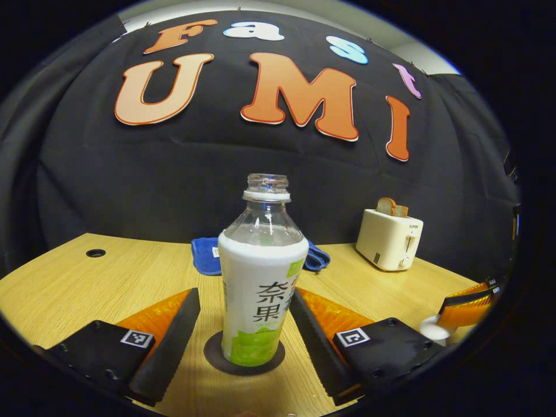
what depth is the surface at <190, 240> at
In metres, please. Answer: It's roughly 0.490 m from the lens.
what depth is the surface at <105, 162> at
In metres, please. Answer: It's roughly 0.341 m from the lens.
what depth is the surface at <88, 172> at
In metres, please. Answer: It's roughly 0.326 m from the lens.
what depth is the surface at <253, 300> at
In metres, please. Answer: It's roughly 0.107 m from the lens.
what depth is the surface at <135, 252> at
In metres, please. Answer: It's roughly 0.358 m from the lens.
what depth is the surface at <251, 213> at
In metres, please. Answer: It's roughly 0.118 m from the lens.
